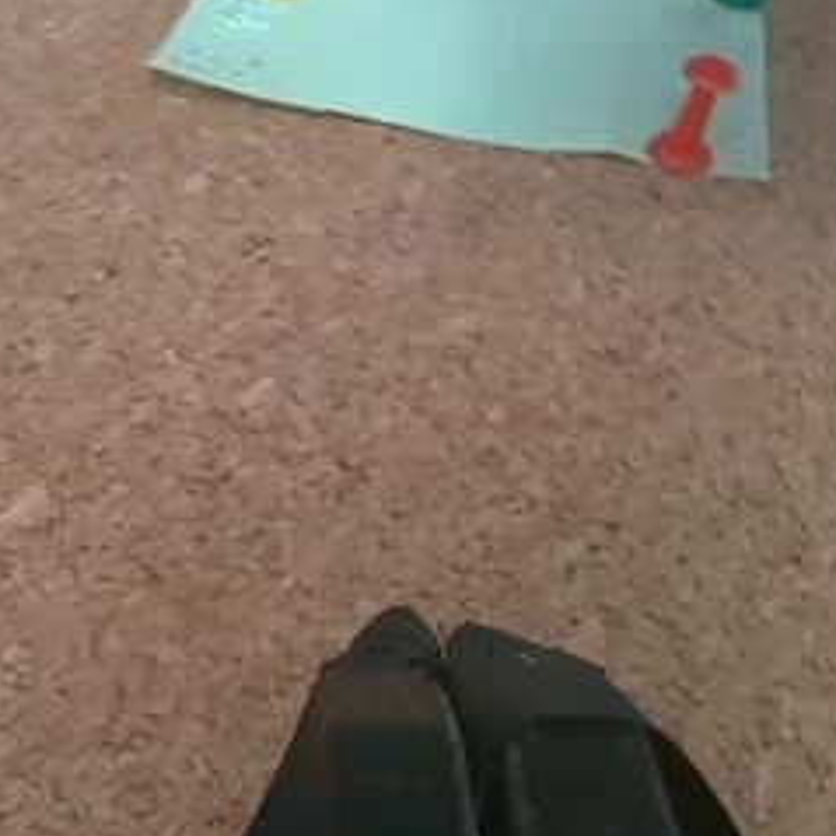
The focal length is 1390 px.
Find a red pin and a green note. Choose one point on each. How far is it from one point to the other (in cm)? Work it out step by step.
Red pin: at (680, 152), depth: about 16.3 cm
Green note: at (522, 54), depth: about 17.9 cm
Difference in the image plane: about 2.4 cm
Depth difference = 17.9 - 16.3 = 1.6 cm
Straight-line distance = sqrt(difference in the image plane^2 + depth difference^2) = sqrt(2.4^2 + 1.6^2) = 2.9 cm
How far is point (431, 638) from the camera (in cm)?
10.3
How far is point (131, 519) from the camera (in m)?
0.121
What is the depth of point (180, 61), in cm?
17.4
